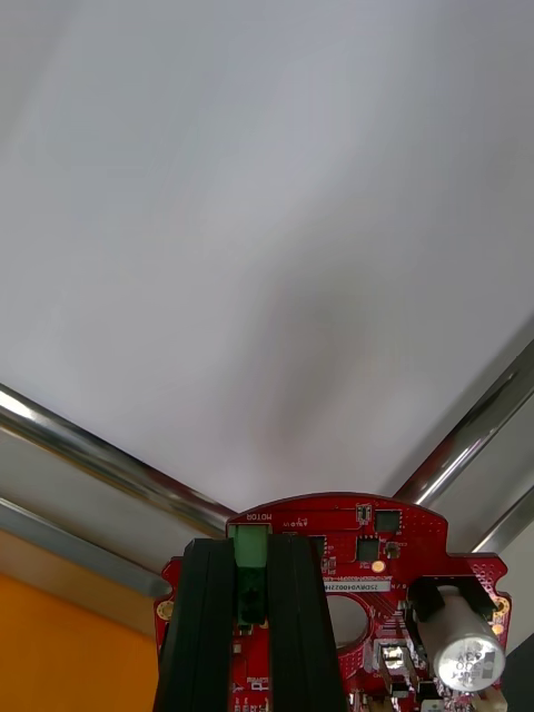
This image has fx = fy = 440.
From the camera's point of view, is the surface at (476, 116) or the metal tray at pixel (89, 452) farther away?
The metal tray at pixel (89, 452).
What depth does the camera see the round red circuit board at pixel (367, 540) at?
114 mm.
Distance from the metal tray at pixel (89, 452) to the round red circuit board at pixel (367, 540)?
106 mm.
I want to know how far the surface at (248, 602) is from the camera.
95 mm.
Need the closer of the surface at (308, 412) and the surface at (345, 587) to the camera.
The surface at (345, 587).
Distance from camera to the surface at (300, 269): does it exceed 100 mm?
Yes.
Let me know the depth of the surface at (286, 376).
160 mm.
